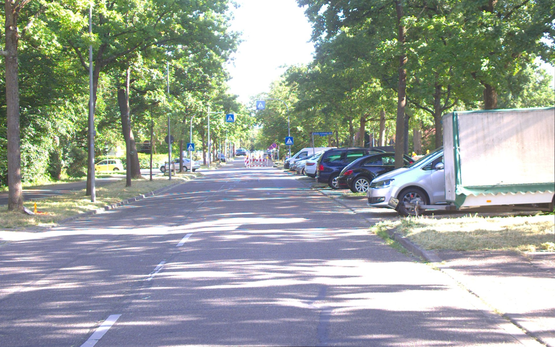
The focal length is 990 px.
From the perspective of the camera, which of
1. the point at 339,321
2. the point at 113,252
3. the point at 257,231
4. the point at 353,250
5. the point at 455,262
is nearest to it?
the point at 339,321

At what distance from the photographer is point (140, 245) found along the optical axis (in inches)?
723

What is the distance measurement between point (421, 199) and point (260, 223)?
393 cm

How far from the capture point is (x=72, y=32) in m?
30.6

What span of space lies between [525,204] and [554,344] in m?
12.2

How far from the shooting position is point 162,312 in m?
10.0

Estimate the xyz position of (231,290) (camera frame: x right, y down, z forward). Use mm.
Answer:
(-502, 1372, 11357)

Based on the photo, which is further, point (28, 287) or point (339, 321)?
point (28, 287)

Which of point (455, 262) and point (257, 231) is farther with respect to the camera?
point (257, 231)

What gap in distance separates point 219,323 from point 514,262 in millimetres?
5703

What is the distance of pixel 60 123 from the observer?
5534 cm

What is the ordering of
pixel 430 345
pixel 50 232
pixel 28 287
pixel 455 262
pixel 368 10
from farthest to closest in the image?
pixel 368 10, pixel 50 232, pixel 455 262, pixel 28 287, pixel 430 345

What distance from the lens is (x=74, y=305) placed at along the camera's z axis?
10799mm

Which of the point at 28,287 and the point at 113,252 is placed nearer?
the point at 28,287

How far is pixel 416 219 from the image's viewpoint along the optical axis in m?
20.8

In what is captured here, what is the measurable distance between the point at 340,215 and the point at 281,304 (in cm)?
1483

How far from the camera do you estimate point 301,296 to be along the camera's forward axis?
1080 cm

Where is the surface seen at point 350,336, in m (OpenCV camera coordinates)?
(0.65, 1.44, 8.60)

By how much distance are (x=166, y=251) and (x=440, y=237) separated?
15.1 ft

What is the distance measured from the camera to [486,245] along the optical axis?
1478 cm

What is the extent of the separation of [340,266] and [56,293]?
403cm

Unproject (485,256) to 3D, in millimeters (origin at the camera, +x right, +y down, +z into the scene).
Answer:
(2972, 1209, 14030)

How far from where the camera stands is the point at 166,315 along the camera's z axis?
9.84 metres
